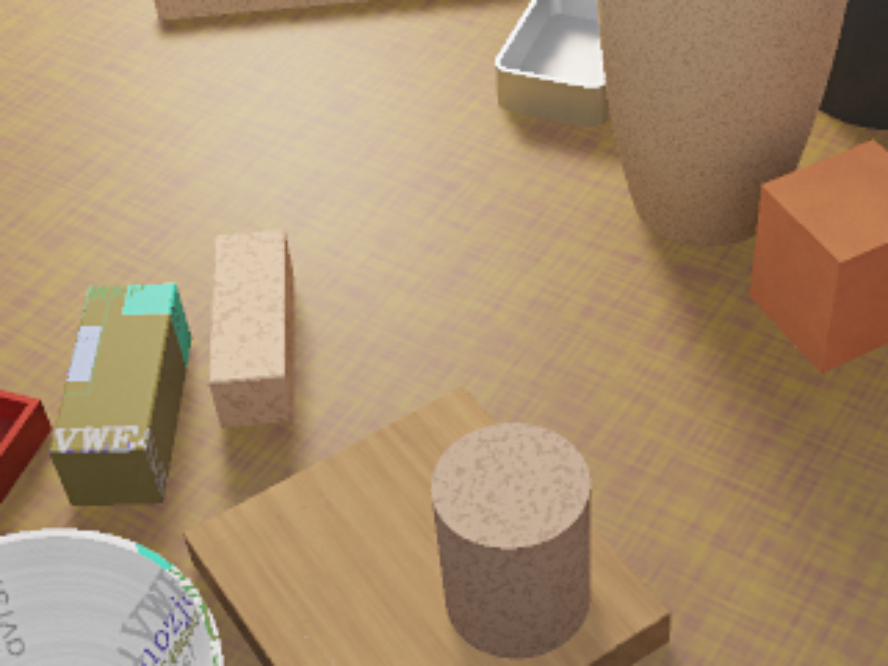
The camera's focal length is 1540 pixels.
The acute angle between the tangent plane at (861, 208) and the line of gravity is 90 degrees.
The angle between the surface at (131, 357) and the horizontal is 0 degrees.
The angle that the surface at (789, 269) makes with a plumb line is 0 degrees.
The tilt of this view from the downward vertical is 44 degrees.
